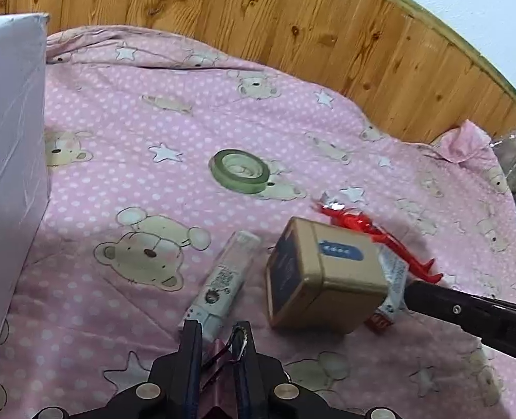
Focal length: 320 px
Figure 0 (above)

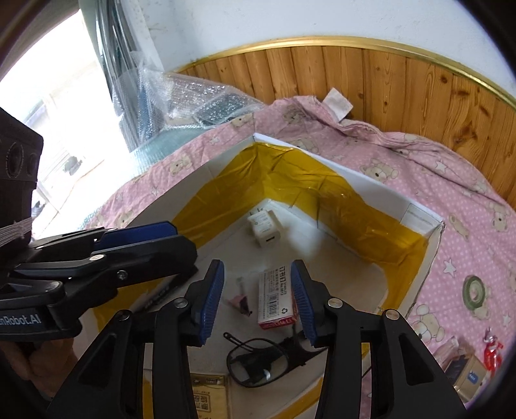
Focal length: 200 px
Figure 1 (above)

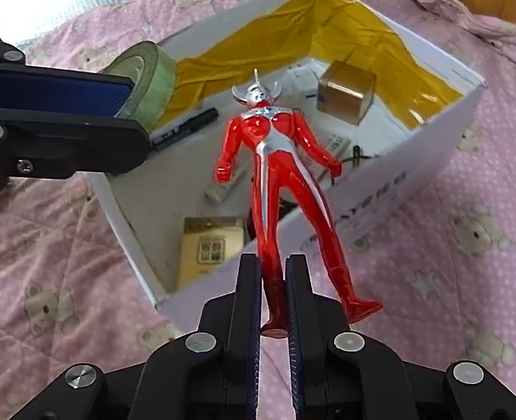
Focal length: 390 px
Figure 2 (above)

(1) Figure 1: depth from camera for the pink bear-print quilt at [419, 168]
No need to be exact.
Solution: 0.27 meters
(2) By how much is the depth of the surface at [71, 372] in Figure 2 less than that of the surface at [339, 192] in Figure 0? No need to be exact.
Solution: 0.23 meters
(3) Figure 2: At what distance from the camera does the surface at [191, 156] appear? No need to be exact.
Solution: 0.40 meters
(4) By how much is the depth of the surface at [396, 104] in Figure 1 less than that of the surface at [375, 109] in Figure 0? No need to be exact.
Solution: 0.21 meters
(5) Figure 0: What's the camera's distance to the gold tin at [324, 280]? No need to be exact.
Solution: 0.14 meters
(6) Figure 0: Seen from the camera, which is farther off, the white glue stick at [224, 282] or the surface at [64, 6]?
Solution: the surface at [64, 6]
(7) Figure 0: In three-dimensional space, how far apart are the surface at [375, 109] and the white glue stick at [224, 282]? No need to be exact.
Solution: 0.42 meters
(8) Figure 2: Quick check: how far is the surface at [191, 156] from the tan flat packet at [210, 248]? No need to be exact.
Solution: 0.13 meters
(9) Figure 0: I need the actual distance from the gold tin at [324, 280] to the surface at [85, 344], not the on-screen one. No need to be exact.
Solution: 0.12 meters
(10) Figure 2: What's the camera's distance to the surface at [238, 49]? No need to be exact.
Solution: 0.39 meters
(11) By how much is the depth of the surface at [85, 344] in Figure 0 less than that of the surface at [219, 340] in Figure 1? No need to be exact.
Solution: 0.07 meters
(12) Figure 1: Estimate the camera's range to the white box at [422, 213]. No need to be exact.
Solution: 0.12 meters
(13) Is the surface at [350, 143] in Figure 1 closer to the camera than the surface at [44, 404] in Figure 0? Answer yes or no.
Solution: no
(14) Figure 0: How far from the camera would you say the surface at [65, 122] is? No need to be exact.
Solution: 0.24 meters
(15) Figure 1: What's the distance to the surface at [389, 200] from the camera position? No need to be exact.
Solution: 0.14 meters
